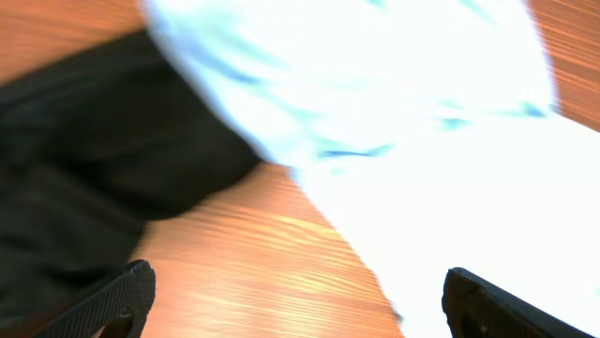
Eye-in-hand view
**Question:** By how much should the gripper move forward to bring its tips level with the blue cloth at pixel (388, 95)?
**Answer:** about 207 mm

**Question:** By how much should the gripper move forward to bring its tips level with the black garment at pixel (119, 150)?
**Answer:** about 139 mm

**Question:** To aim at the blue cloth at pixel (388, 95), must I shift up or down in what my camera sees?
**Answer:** up

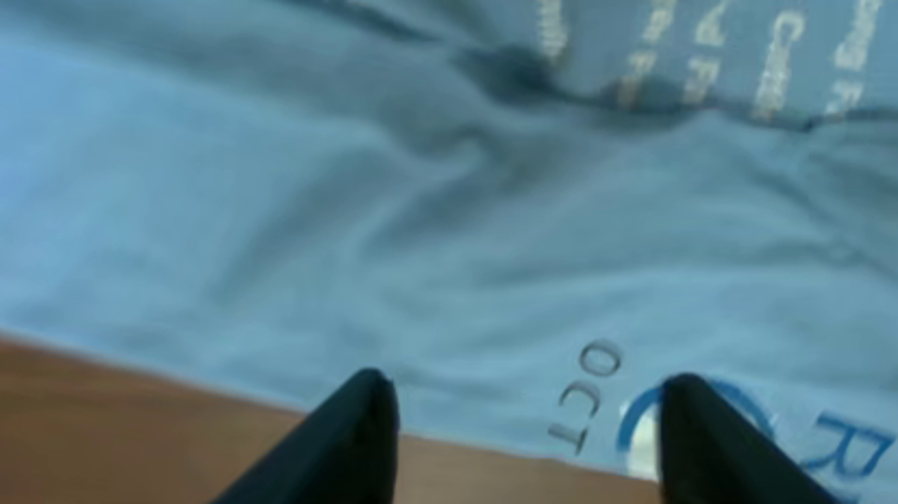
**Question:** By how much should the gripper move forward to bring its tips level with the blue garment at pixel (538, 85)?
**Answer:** about 122 mm

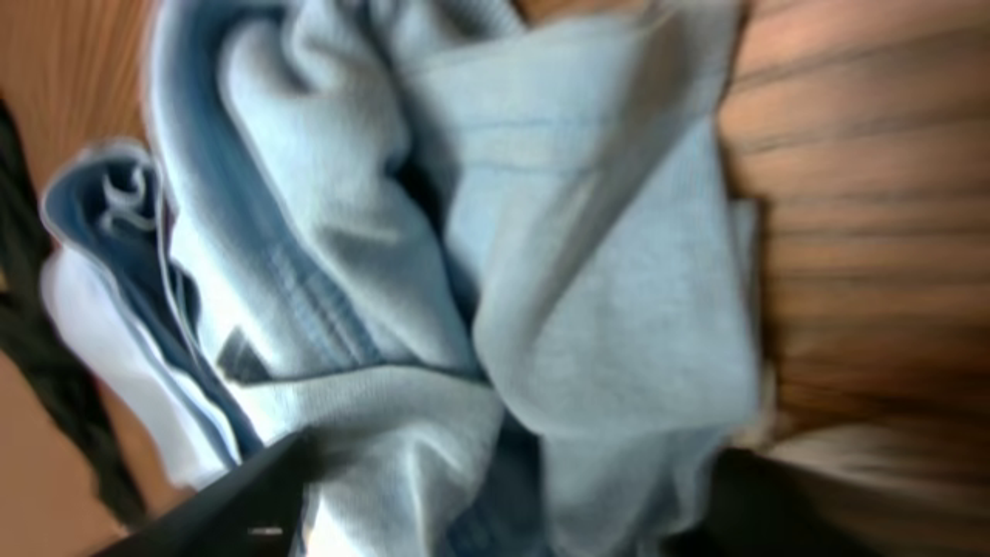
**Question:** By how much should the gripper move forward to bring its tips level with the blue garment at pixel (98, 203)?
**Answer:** about 99 mm

